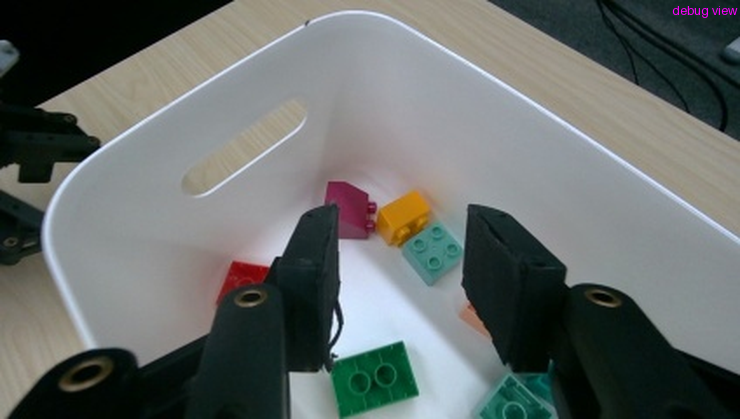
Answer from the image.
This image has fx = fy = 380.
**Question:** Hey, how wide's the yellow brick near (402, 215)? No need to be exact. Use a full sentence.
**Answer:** The yellow brick near (402, 215) has a width of 1 inch.

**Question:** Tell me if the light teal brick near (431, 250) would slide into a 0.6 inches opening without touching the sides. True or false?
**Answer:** False

